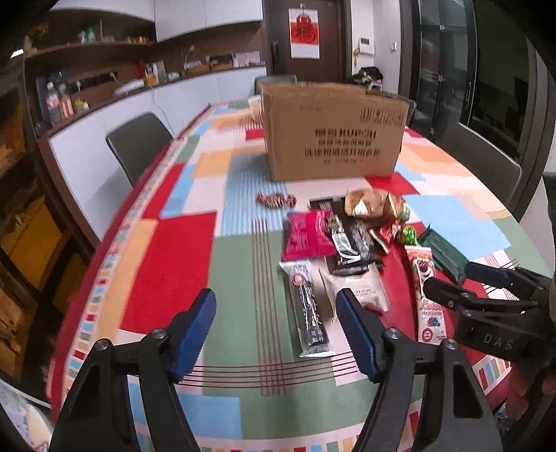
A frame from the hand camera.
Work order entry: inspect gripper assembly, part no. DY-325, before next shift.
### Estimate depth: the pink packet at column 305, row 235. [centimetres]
The pink packet at column 305, row 235 is at a depth of 22.5 centimeters.

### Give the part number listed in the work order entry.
DY-325

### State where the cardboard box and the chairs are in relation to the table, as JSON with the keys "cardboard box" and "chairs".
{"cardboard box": "on the table", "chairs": "next to the table"}

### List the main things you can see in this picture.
table, cardboard box, assorted packets, chairs, black gripper

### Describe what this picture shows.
A black gripper reaches over a colourful patchwork-patterned table that holds a cardboard box and a cluster of small packets, with chairs around it.

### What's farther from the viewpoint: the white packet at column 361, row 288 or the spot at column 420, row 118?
Between the spot at column 420, row 118 and the white packet at column 361, row 288, the one that lies farther from the camera is the spot at column 420, row 118.

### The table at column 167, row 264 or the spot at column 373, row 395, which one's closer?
In this photo, of the spot at column 373, row 395 and the table at column 167, row 264, the one closer to the camera is the spot at column 373, row 395.

